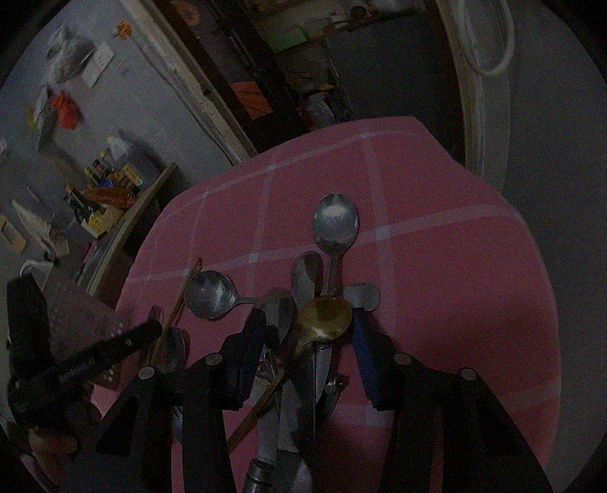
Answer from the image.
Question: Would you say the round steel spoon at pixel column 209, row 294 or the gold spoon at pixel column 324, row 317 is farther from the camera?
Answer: round steel spoon

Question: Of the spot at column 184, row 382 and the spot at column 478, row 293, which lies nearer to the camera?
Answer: spot at column 184, row 382

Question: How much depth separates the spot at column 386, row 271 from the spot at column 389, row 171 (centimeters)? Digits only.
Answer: 3

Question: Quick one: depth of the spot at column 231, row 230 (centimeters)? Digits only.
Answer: 21

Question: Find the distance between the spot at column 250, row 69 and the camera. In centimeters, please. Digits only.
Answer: 98

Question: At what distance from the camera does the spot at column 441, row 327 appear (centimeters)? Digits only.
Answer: 9

